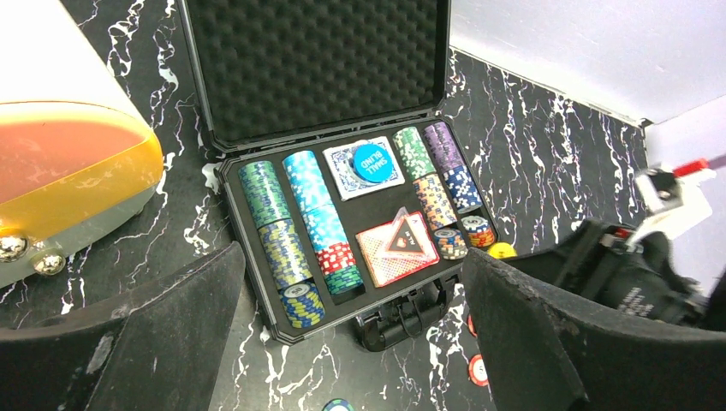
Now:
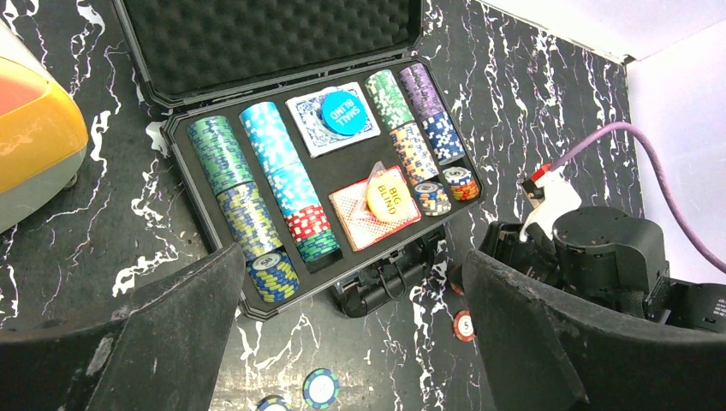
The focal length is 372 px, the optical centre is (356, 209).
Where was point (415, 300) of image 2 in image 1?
[432, 341]
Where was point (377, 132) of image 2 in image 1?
[402, 181]
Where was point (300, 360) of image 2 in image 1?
[319, 389]
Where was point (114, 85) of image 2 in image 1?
[180, 131]
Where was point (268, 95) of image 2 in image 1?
[308, 145]
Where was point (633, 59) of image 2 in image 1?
[651, 123]
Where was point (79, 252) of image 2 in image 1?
[137, 271]
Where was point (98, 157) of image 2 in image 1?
[162, 190]
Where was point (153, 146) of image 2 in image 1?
[206, 184]
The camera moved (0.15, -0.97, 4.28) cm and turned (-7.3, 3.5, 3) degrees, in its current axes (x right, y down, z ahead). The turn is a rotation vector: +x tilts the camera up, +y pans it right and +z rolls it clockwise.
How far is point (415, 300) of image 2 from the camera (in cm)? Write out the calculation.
In image 1: (432, 341)
Lens distortion: small
With the camera's turn undone = (432, 341) rotated by (7.3, -3.5, -3) degrees = (412, 285)
Shift in y = 285 − 300 = -15 px
Pixels from centre = 285 − 209 = 76 px
Depth = (focal length × move down − pixels from centre × move ahead) ÷ shift = (372 × (-0.97) − 76 × 4.28) ÷ (-15) = (-360.84 − 325.28) ÷ (-15) = -686.12 ÷ (-15) = 45.7 cm
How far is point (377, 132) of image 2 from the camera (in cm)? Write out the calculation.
In image 1: (402, 181)
Lens distortion: small
With the camera's turn undone = (402, 181) rotated by (7.3, -3.5, -3) degrees = (377, 131)
Shift in y = 131 − 132 = -1 px, too small to triangulate
Depth ≈ 42.1 cm
